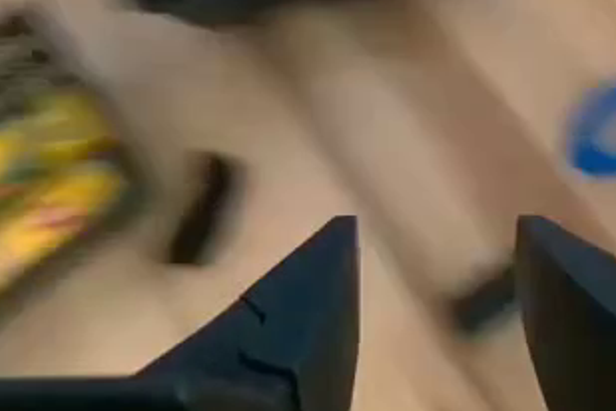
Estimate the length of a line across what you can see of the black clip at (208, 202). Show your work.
Actual size ≈ 5.3 cm
Edges: (187, 263), (225, 156)
Size in pixels = √((225 − 187)² + (263 − 156)²) = 114 px
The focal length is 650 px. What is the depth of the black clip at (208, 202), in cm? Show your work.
Distance = focal length × actual size / size in pixels = 650 × 5.3 / 114 = 30.2 cm
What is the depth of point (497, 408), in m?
0.269
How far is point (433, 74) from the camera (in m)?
0.314
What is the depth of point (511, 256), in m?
0.285
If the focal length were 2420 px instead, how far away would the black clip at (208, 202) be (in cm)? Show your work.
Distance = focal length × actual size / size in pixels = 2420 × 5.3 / 114 = 112.5 cm
